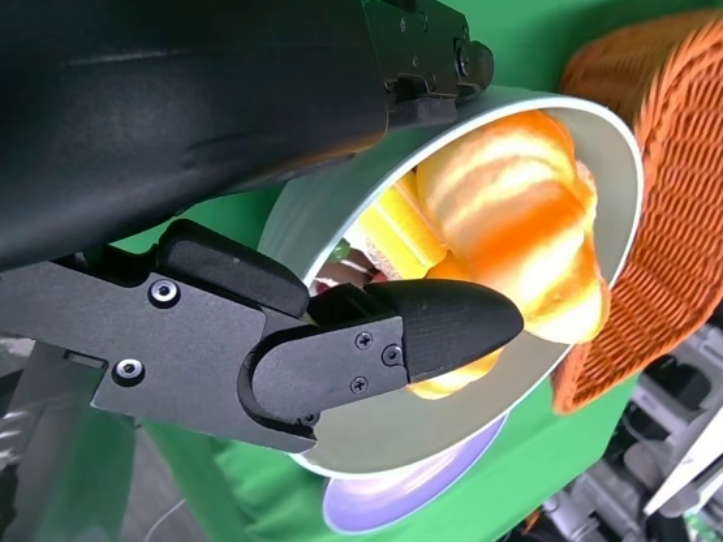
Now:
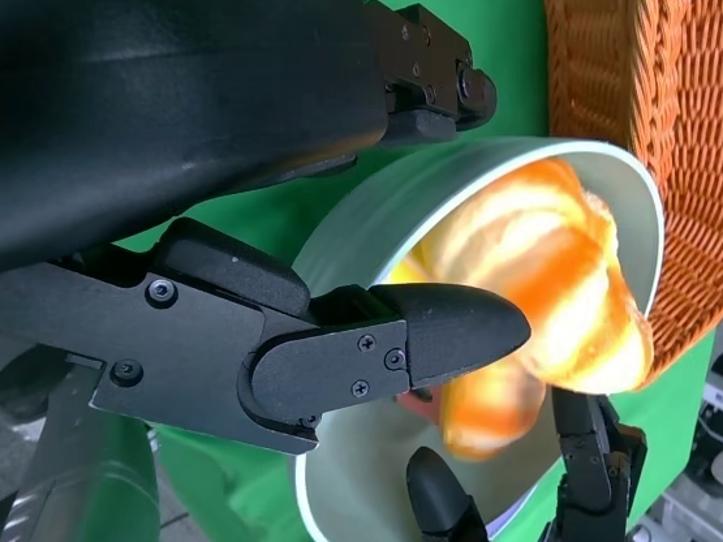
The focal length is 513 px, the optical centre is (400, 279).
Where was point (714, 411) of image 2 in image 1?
[637, 406]
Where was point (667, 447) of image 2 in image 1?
[587, 443]
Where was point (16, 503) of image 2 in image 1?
[9, 415]
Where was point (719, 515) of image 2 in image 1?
[622, 494]
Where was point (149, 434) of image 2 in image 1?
hidden
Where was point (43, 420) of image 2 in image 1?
[31, 339]
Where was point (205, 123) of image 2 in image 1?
on the gripper
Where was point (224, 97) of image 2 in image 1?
on the gripper
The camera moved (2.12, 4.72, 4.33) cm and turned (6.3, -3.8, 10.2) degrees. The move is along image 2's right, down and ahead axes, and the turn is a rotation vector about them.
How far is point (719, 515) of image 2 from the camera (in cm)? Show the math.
Same point in image 1: (622, 494)
Lens distortion: small
Corrected for the turn = (622, 494) rotated by (-6.3, 3.8, -10.2) degrees = (720, 522)
Disparity in y = 522 − 515 = 7 px, too small to triangulate
Depth ≈ 291.9 cm
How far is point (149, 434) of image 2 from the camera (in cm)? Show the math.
Same point in image 1: hidden, so can't triangulate
Depth ≈ 50.0 cm
